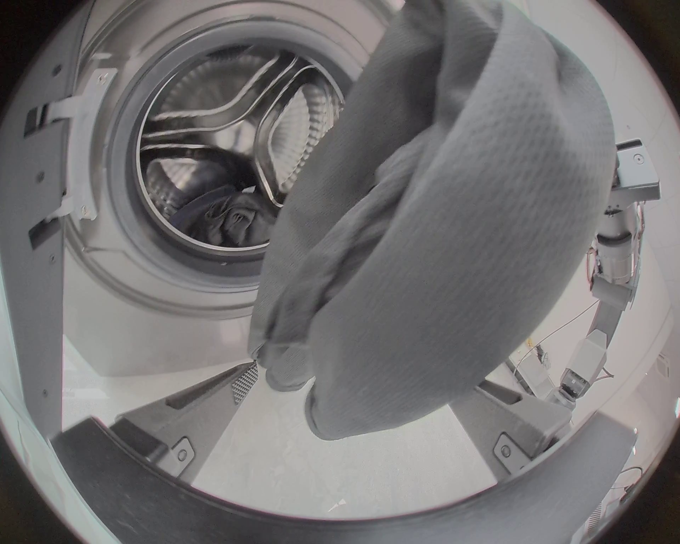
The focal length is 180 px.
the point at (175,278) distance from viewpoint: 0.182 m
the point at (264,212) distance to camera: 0.307 m
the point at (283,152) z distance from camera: 0.403 m
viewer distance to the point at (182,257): 0.200 m
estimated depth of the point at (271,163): 0.401 m
